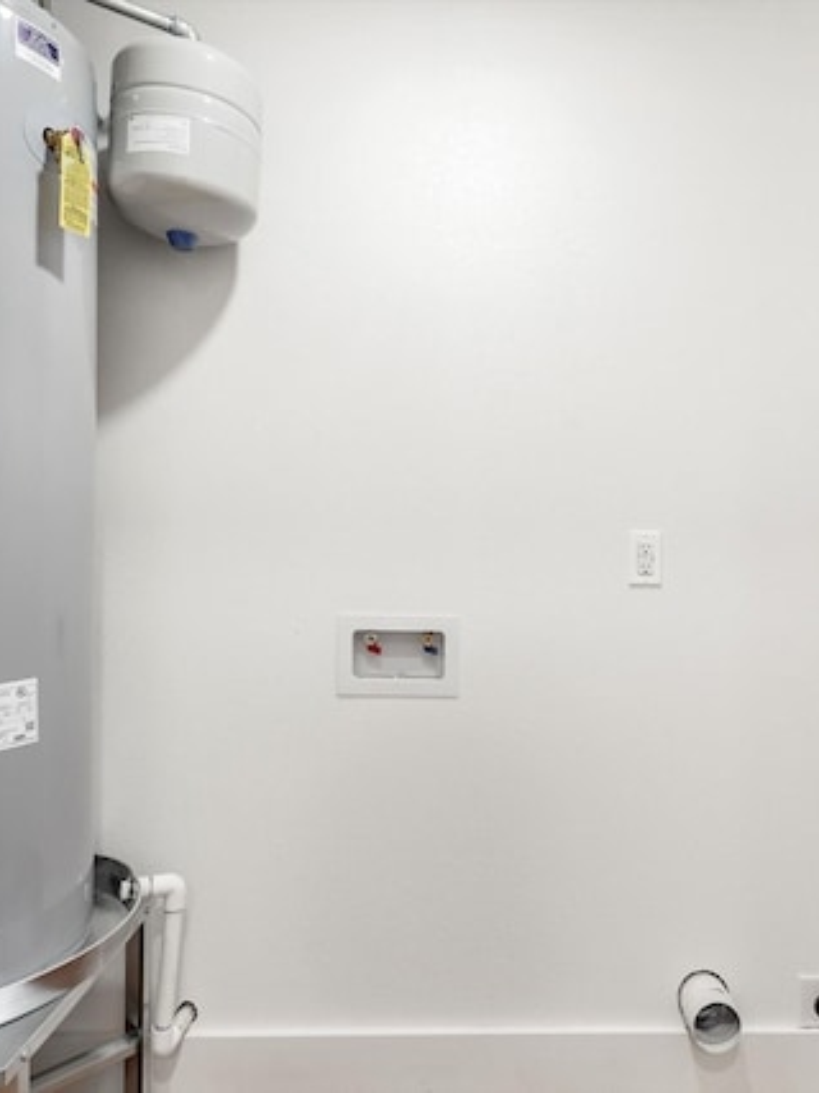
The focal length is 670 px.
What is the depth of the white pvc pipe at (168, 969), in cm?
116.7
